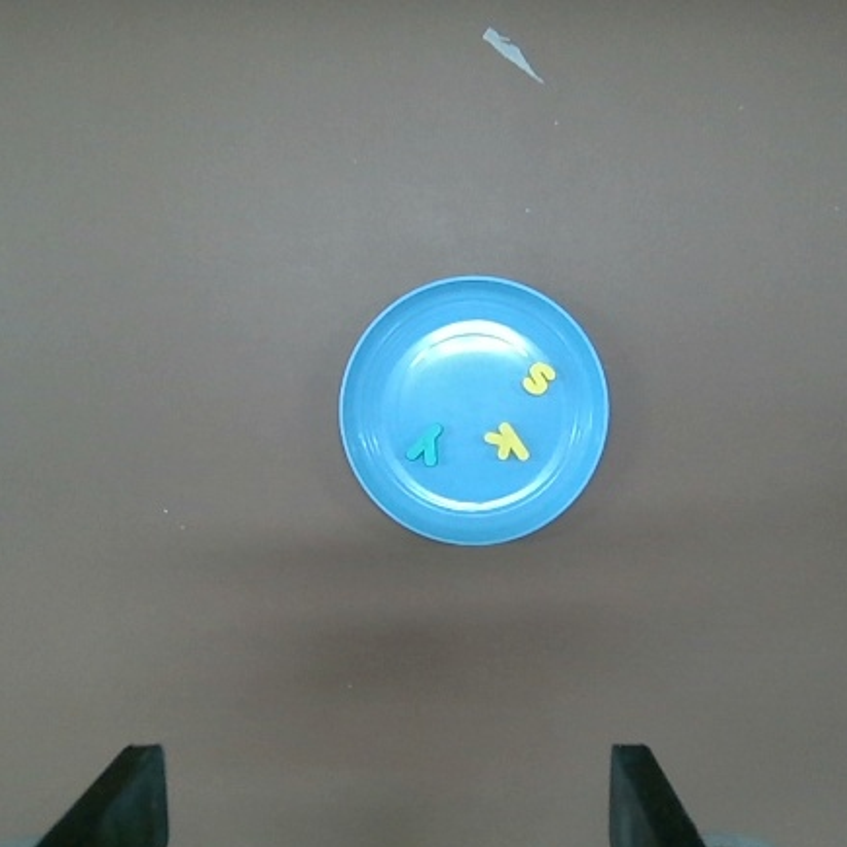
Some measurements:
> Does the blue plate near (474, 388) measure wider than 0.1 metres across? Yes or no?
yes
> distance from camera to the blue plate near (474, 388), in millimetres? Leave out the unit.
569
